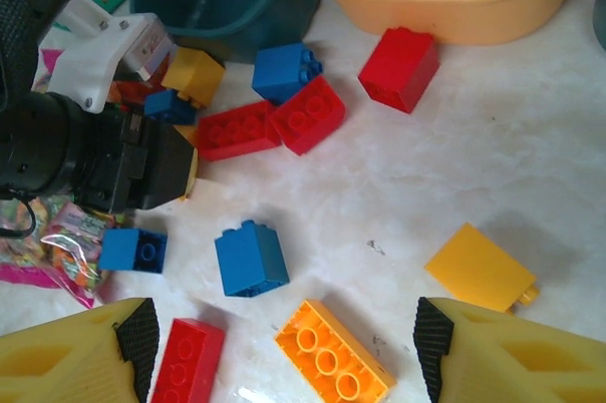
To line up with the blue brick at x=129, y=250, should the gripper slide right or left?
left

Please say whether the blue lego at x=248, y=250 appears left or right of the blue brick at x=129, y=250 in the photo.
right

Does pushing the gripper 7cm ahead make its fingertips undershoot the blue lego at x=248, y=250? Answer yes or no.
yes

